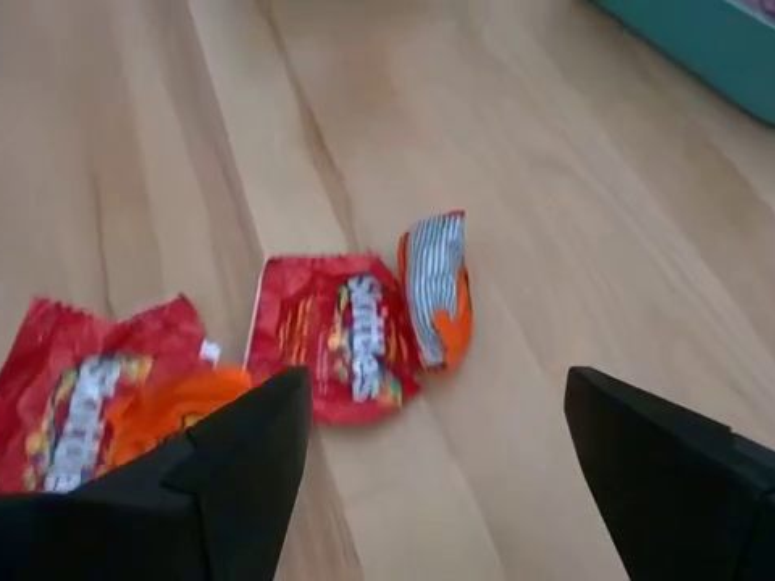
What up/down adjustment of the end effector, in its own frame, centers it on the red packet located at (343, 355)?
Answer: Shift 3.8 centimeters down.
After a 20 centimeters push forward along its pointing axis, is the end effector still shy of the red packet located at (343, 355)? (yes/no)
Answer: No
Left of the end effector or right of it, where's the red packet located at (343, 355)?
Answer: Left, as far as I can tell.
